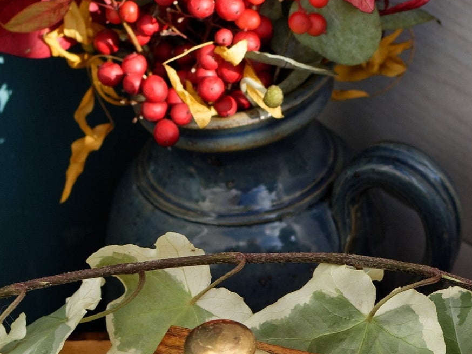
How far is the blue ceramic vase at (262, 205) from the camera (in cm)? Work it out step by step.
Edges: (106, 241), (442, 172)
Physical span ≈ 12.1 cm
Apparent span = √((442 - 106)² + (241 - 172)²) = 343 px
Focal length ≈ 2630 px
Distance from the camera = focal length · physical span / apparent span = 2630 · 12.1 / 343 = 92.8 cm
